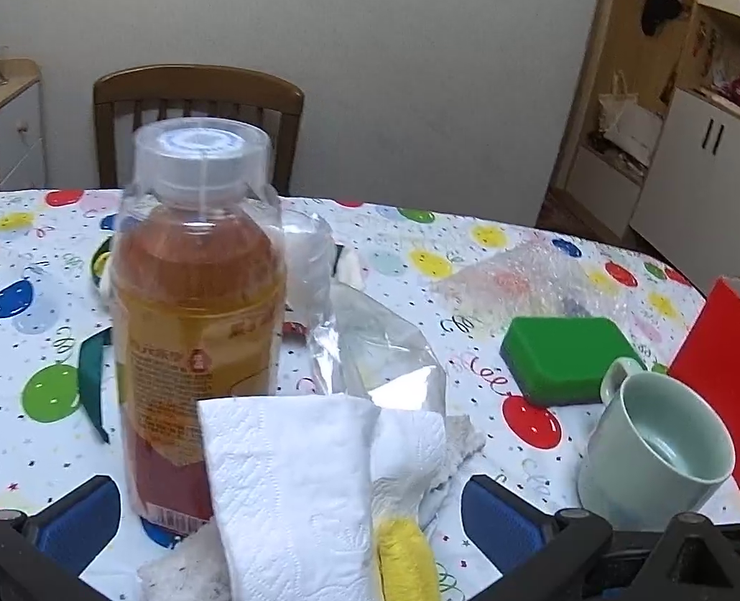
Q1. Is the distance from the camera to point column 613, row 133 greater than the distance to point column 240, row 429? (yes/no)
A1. yes

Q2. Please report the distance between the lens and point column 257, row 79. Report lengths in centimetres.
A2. 100.3

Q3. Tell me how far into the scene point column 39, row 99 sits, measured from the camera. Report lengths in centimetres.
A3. 93.1

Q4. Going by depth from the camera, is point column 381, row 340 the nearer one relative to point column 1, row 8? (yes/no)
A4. yes

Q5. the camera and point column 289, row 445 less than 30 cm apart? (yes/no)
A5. yes

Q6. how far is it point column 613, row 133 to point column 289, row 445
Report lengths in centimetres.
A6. 311.2

